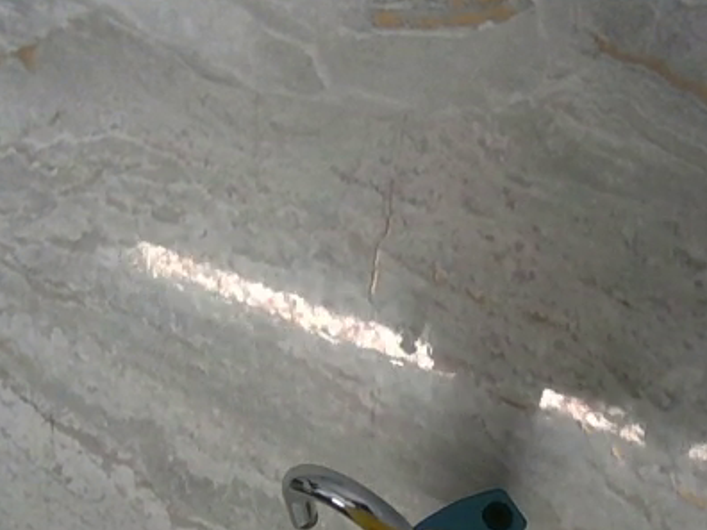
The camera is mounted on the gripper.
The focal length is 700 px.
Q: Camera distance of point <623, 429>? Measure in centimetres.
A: 11.6 cm
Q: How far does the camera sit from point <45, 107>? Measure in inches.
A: 5.3 in
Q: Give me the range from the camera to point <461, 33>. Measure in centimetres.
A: 10.7 cm
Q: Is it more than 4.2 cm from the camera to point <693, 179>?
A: yep
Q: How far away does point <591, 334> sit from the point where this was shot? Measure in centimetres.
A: 11.4 cm
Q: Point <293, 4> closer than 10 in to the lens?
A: yep
